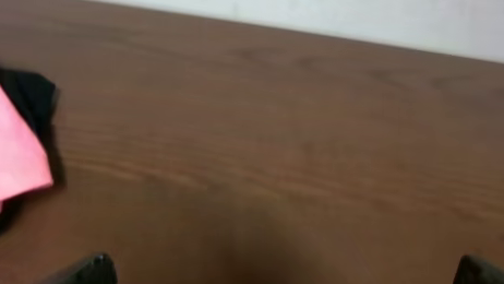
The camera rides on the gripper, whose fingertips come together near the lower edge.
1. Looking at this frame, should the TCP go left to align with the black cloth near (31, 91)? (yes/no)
yes
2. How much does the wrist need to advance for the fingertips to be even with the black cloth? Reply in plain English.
Depth-wise, along the approach, the black cloth lies in front of the fingers by 25.9 centimeters.
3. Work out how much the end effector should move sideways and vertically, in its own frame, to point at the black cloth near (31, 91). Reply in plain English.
The sideways and vertical offset from the gripper's axis to the black cloth near (31, 91) is 24.3 centimeters left and 3.0 centimeters down.
